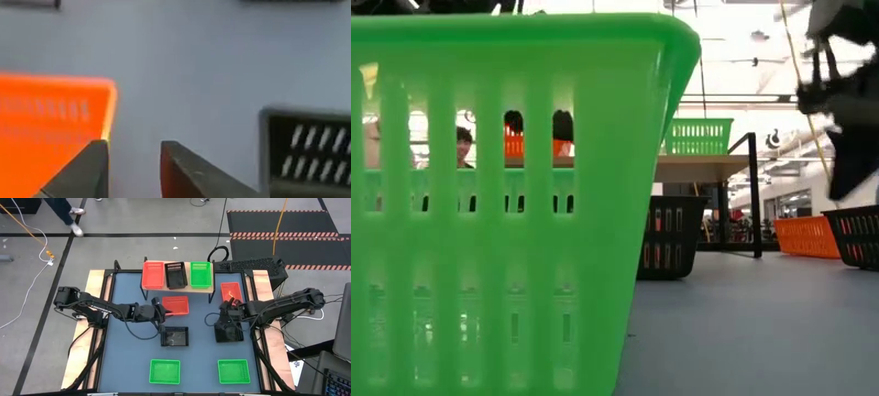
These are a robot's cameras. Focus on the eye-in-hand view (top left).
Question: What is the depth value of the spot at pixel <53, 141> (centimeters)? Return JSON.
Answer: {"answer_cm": 25.7}

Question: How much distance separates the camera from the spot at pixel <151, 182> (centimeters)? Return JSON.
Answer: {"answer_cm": 26.0}

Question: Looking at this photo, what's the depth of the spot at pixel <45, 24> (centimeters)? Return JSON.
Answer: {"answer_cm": 35.2}

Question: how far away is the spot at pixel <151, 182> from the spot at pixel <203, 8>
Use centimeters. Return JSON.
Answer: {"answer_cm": 17.6}

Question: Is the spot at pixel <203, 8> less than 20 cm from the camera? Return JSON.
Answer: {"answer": false}

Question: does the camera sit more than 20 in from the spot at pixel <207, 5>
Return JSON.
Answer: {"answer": false}

